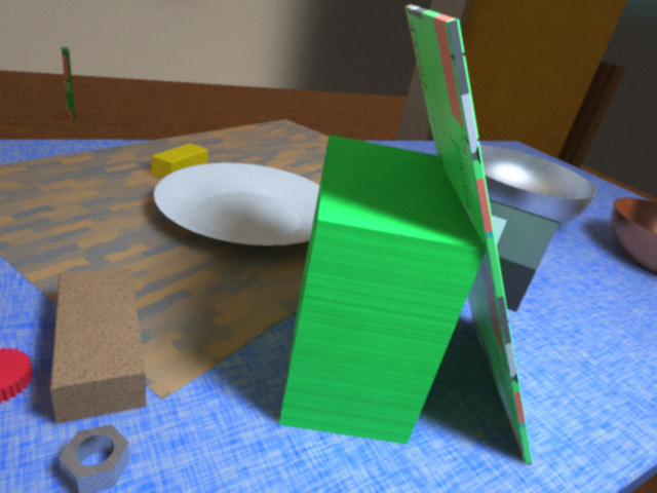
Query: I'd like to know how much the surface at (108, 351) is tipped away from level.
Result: about 0°
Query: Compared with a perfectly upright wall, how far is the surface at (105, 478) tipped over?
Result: about 0°
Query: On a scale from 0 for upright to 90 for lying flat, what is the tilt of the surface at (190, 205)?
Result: about 67°
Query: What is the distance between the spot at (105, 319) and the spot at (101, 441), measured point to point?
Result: about 0.07 meters
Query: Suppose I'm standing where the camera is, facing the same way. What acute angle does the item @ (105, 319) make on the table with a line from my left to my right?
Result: about 66°
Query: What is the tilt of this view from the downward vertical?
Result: about 61°
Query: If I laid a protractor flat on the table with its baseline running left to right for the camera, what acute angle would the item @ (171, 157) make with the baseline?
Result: about 67°
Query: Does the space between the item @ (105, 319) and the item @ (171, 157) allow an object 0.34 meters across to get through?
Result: no
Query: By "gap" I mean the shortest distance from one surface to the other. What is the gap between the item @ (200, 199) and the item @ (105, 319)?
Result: about 0.08 meters
